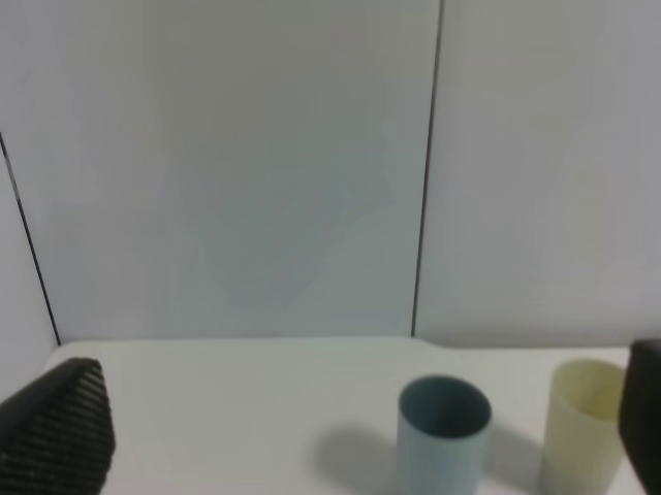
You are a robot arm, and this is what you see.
Input: hey which is further back, the pale green cup at (585,423) or the point at (407,267)
Answer in a sentence.
Output: I think the point at (407,267).
Input: Give me the range from the camera to the point at (381,202). Roughly is fine. Tell me briefly.
Output: About 0.63 metres from the camera.
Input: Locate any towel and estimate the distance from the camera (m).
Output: I can't find the towel in this picture.
Input: If I'm looking through this camera, how far away is the point at (384,190)? Roughly is fine. Answer in a sentence.
Output: That's 0.62 metres.
